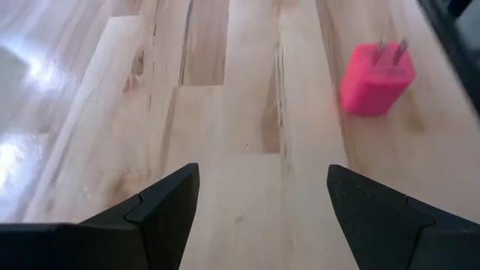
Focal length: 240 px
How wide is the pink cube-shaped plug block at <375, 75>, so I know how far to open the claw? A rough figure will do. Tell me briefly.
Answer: 5 cm wide.
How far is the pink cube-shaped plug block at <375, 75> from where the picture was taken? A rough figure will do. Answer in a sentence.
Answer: The camera is 15 cm from the pink cube-shaped plug block at <375, 75>.
